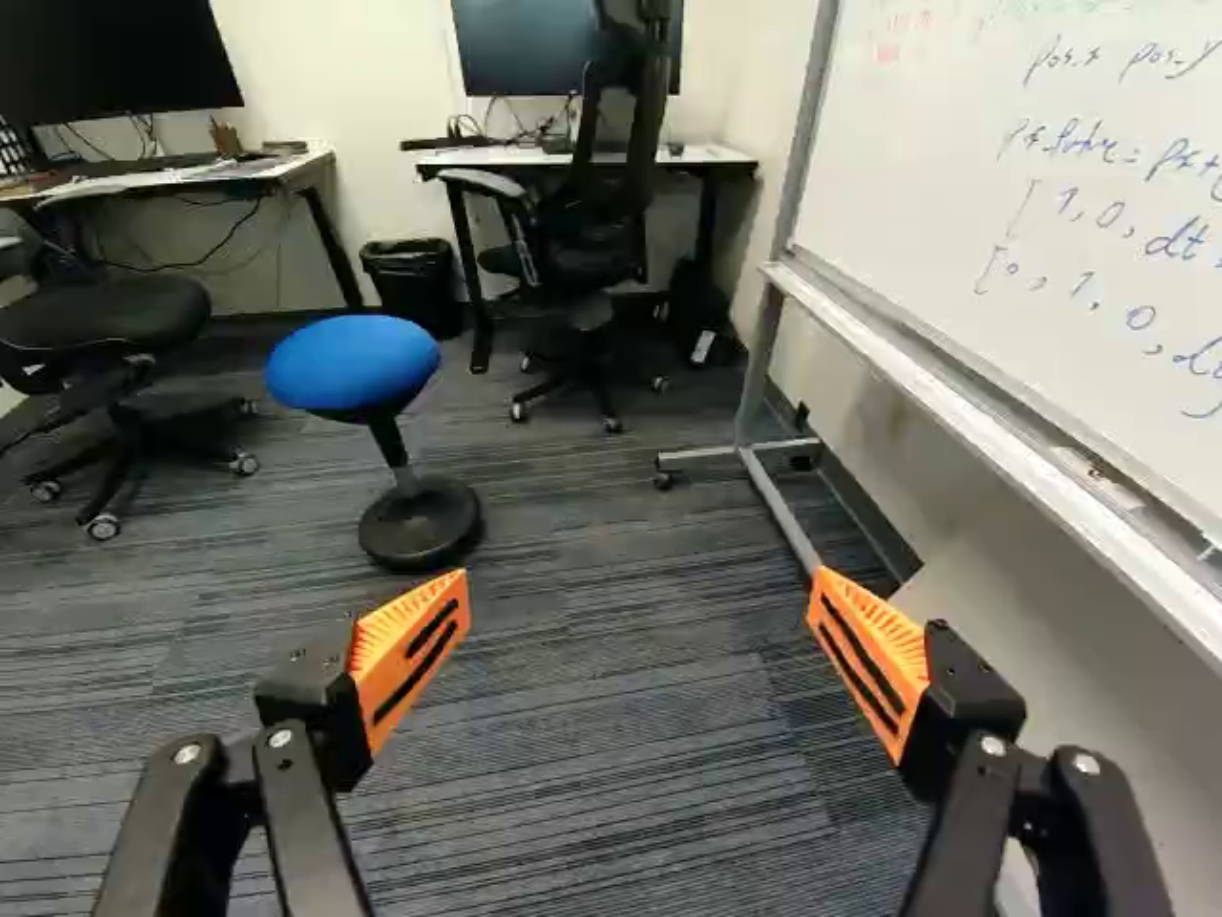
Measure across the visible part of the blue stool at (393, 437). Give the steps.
True size: about 60.7 cm
Edge pixels: (324, 320), (461, 550)
Size in the image = sqrt((461 - 324)^2 + (550 - 320)^2) = 268 px
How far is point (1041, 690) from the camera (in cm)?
69.1
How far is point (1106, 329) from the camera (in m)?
0.455
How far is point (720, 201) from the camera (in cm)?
215.3
